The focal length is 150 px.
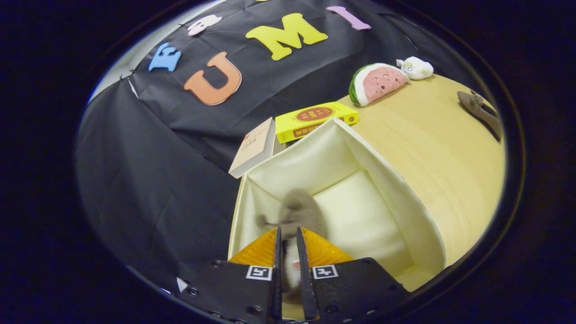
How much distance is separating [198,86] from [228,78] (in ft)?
0.616

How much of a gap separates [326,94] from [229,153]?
2.309ft

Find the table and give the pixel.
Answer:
[441,148]

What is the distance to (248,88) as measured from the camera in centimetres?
63.4

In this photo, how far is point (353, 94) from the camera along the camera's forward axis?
1.451 ft

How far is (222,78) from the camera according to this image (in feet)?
1.868

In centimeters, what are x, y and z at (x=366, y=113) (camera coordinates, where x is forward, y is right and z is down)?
(45.8, 27.4, -21.6)

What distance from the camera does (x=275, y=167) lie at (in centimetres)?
24.6

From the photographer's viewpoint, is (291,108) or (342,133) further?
(291,108)

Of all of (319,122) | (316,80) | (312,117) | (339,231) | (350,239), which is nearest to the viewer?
(350,239)

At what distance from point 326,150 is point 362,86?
39.0 cm

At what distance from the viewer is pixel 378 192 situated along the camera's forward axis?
23.2 cm

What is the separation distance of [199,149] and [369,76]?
0.980m

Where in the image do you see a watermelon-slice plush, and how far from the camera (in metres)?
[378,83], 0.374 metres

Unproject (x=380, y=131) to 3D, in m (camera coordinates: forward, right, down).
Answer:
(0.355, 0.254, -0.108)

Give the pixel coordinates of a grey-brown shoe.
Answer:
(299, 209)

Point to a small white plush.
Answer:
(416,67)

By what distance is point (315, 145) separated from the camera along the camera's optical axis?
0.222 m

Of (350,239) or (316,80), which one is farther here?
(316,80)

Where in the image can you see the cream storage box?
(387, 180)

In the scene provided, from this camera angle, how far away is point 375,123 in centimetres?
39.0

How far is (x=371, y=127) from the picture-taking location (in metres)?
0.387
